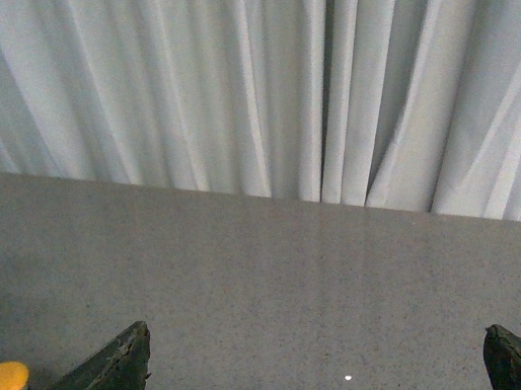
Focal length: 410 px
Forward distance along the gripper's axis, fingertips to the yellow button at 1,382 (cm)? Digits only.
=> 12.4
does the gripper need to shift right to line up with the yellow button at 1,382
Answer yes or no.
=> No
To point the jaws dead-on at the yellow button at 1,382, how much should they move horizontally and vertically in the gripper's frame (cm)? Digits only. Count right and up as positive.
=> (-21.3, -16.2)
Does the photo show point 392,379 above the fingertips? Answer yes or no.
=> No
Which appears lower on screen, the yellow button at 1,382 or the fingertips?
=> The yellow button at 1,382
